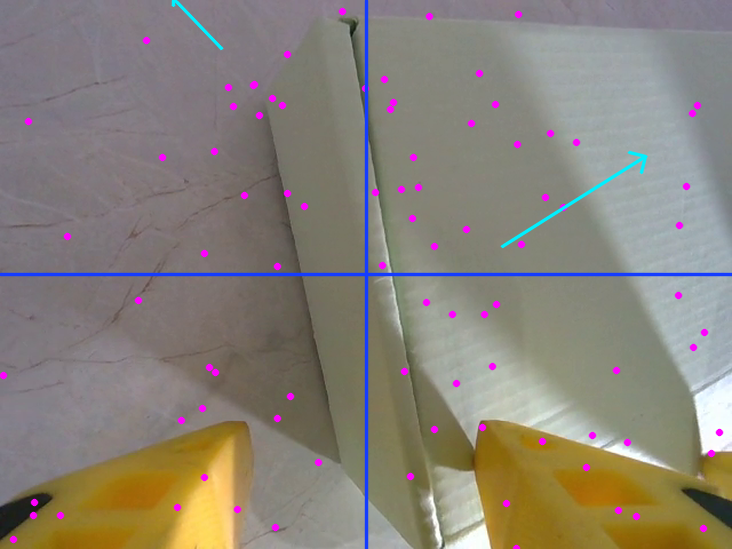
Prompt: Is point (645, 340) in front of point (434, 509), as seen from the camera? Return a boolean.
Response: false

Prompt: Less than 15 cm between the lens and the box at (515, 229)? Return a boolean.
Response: true

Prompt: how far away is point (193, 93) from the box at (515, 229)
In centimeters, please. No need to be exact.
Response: 8 cm

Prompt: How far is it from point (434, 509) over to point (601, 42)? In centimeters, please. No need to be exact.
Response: 12 cm

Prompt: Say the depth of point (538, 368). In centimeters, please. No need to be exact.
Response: 10 cm

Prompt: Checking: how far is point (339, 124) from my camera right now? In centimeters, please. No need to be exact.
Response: 8 cm

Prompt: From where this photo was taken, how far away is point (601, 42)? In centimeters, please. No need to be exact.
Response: 11 cm

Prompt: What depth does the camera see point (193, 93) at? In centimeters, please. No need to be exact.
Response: 10 cm

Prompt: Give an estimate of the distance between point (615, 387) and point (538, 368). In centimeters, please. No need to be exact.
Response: 3 cm

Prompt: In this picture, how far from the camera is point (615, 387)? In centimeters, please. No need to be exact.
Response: 11 cm

